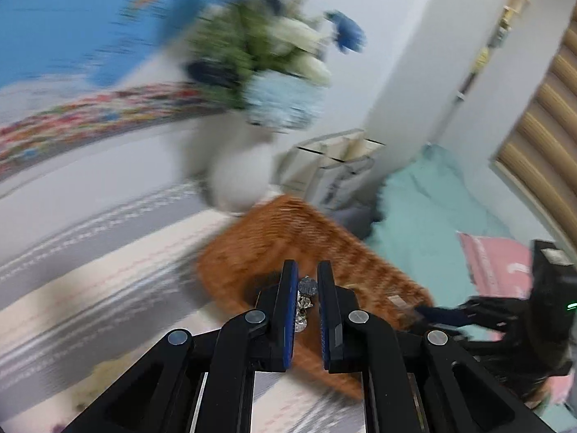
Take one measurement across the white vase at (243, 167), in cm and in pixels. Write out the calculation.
Physical size ~ 8.2 cm
Endpoints: (215, 156), (271, 178)
Apparent size = sqrt((271 - 215)**2 + (178 - 156)**2) = 60 px
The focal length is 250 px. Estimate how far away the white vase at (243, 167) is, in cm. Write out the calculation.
Depth = focal length * physical size / apparent size = 250 * 8.2 / 60 = 34.2 cm
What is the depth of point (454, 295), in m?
0.485
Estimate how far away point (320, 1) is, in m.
0.306
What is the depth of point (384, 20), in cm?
45.9
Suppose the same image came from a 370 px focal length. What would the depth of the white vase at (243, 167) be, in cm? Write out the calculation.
Depth = focal length * physical size / apparent size = 370 * 8.2 / 60 = 50.6 cm
